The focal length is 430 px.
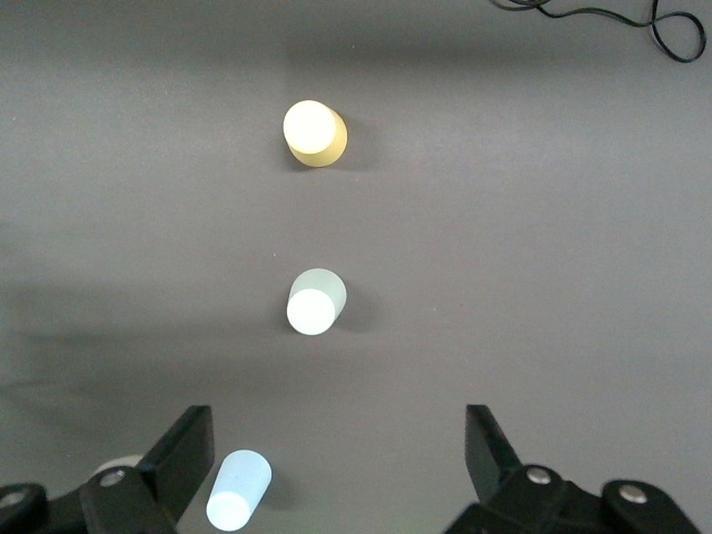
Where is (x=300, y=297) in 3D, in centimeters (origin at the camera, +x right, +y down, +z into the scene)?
(-6.7, 3.3, 49.5)

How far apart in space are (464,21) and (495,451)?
550 millimetres

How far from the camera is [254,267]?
58.3 cm

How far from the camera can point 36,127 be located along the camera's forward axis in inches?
21.88

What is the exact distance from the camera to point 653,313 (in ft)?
1.918

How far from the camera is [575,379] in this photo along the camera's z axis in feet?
1.979

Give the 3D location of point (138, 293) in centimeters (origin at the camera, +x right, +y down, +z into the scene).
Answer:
(-30.5, 3.4, 59.2)

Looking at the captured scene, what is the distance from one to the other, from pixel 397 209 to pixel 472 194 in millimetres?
99

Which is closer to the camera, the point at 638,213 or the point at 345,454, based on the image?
the point at 638,213

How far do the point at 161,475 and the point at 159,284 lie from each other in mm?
525

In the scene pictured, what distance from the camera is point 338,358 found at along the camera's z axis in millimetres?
604

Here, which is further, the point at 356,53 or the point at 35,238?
the point at 35,238

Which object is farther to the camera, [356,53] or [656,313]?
[656,313]

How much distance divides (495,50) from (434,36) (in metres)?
0.078

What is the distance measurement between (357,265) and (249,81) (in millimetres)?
272

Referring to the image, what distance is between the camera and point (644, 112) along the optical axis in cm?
54.1

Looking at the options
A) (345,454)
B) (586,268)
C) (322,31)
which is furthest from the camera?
(345,454)

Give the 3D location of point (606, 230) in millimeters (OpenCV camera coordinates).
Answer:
(328, -50, 567)

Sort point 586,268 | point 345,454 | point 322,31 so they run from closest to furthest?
point 322,31 → point 586,268 → point 345,454

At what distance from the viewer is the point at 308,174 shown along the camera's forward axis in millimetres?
561

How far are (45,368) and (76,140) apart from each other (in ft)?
1.072

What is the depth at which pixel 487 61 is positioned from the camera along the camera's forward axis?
0.534 m

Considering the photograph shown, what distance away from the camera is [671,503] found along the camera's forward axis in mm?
94
